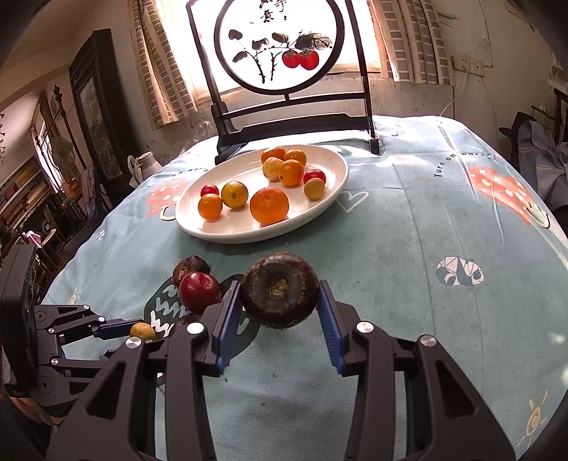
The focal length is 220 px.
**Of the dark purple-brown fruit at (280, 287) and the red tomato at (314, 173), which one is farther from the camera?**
red tomato

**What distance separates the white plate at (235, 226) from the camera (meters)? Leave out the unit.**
0.272

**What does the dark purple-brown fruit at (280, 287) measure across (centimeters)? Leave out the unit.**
3.9

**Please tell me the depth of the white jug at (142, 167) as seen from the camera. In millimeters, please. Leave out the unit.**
906

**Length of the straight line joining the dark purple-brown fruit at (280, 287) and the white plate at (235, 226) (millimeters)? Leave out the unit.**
176

